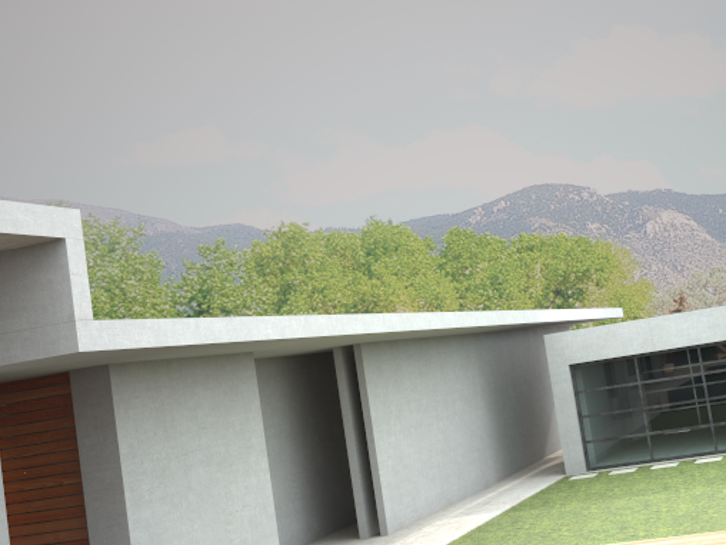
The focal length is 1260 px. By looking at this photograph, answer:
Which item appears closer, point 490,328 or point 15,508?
point 15,508

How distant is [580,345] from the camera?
24.7 metres

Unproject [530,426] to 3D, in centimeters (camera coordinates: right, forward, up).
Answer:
(384, 2873, -352)

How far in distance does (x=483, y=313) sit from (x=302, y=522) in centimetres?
450

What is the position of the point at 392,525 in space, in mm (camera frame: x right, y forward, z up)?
(478, 19921, -3939)

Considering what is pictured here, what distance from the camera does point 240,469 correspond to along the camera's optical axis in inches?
617

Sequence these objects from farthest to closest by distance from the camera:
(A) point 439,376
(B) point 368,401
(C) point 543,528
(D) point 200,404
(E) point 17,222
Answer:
(A) point 439,376 > (B) point 368,401 > (C) point 543,528 > (D) point 200,404 > (E) point 17,222

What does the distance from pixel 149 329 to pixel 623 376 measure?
589 inches

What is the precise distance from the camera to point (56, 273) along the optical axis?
10.4m

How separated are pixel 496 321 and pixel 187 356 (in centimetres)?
836

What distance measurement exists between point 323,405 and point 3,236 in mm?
12481

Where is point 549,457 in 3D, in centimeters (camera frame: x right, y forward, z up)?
(438, 2952, -433)

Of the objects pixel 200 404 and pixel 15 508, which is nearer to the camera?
pixel 15 508

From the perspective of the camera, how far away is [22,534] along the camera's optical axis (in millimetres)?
14047

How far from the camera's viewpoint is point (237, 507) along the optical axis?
1547 centimetres

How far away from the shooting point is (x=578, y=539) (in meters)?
15.9

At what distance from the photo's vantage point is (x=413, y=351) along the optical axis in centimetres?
2221

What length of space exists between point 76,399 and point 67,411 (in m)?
0.39

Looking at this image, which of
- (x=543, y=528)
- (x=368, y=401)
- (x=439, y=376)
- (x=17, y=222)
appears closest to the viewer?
(x=17, y=222)

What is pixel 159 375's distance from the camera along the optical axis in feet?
46.9

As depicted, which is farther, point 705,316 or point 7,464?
point 705,316

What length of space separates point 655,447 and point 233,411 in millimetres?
11276

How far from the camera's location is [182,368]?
48.5ft
